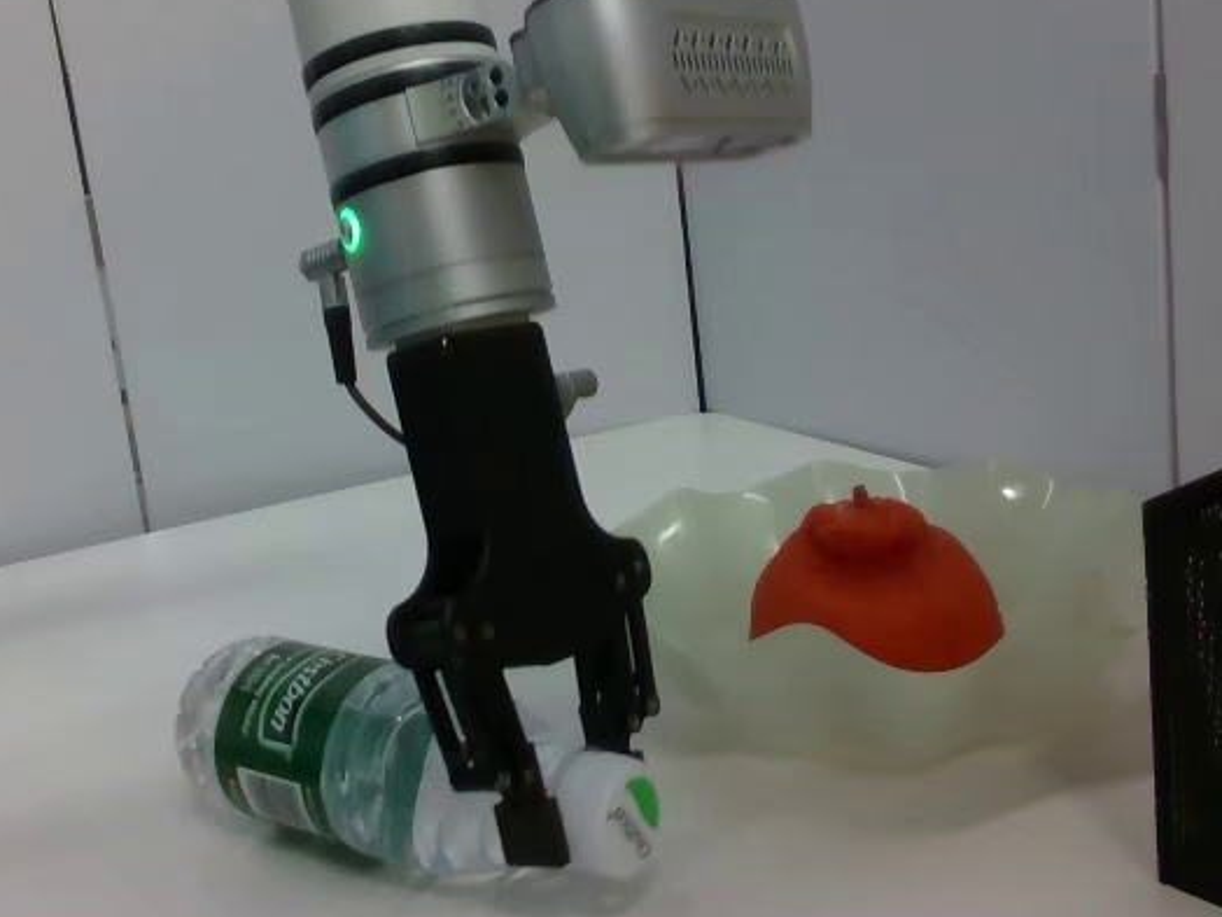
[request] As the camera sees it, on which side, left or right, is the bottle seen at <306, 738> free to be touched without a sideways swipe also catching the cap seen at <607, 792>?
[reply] left
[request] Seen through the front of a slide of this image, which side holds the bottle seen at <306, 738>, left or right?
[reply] left
